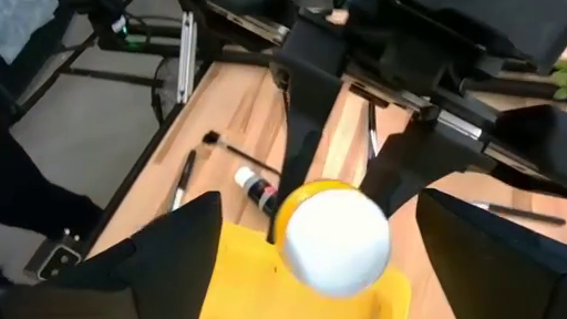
(1) Would a 6 cm slot accommodate the white cap at (338, 243) widthwise?
Solution: Yep.
(2) For this image, determine the depth of the white cap at (338, 243). Answer in centimetres.
Solution: 8.8
